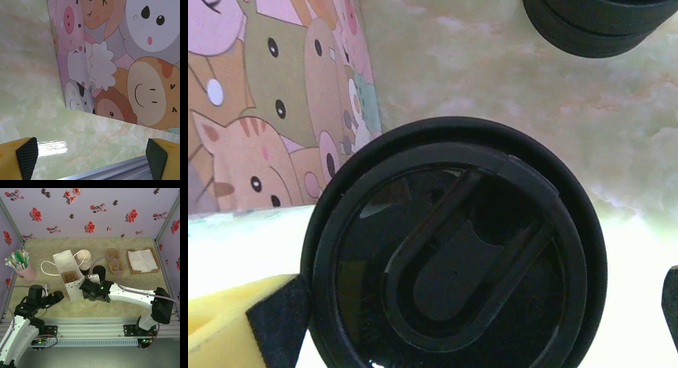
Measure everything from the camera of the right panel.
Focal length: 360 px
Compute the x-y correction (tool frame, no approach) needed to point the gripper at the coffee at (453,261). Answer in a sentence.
The move is 0.9cm to the left and 0.6cm up.
